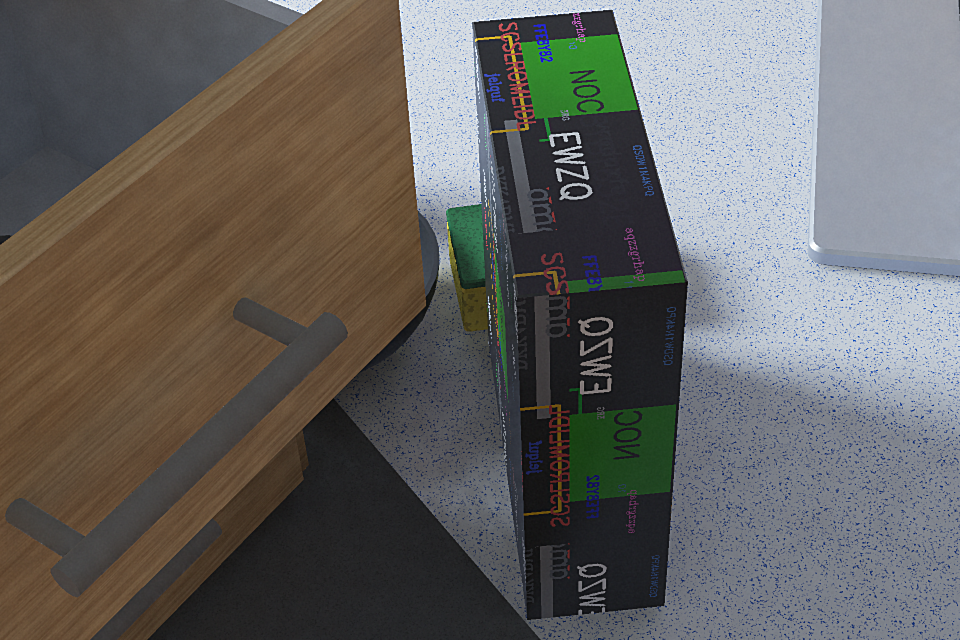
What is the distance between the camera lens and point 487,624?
71.0cm

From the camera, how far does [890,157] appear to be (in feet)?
3.003

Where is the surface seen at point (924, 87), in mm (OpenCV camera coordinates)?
(271, -142, 961)

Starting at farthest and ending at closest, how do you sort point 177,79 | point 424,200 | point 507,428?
point 424,200, point 507,428, point 177,79

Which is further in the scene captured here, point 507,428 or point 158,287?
point 507,428

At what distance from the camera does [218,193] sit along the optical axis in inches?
18.49

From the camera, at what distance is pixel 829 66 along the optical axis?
98.0 centimetres

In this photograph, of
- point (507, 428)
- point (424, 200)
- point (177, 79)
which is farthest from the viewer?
point (424, 200)

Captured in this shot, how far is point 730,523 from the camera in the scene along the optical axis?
0.747 m

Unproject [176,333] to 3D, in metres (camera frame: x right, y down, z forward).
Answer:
(-0.092, 0.004, 0.479)

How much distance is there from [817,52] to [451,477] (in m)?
0.400

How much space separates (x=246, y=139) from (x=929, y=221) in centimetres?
51.5

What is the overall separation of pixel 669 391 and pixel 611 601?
0.138 meters

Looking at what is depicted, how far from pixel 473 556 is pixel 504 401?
0.248 feet

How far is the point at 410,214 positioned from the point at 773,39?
0.523 m

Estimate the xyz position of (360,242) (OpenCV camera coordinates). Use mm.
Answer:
(-42, -27, 548)

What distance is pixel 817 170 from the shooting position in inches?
35.81

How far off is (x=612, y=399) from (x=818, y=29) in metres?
0.483

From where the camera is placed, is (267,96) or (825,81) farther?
(825,81)

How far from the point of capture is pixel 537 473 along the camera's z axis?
25.19 inches

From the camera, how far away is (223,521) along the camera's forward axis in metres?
0.712

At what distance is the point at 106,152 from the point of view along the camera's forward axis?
65.9 cm

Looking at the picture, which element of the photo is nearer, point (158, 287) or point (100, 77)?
point (158, 287)
